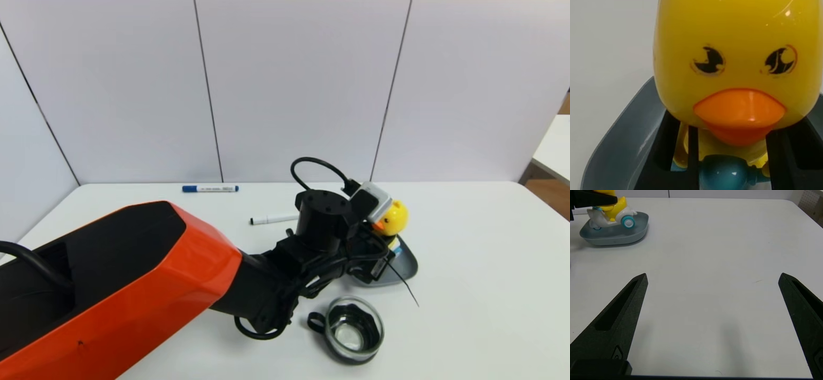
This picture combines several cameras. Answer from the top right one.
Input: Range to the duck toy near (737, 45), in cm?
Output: About 7.5 centimeters from the camera.
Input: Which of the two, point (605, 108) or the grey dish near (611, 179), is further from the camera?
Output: The farther one is point (605, 108).
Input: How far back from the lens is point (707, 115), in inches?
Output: Roughly 3.3 inches.
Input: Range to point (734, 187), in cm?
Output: That's 11.2 centimeters.
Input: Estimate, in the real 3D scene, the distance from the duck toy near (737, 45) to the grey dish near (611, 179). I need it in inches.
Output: Around 5.3 inches, point to point.
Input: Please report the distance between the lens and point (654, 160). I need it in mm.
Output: Point (654, 160) sits about 94 millimeters away.
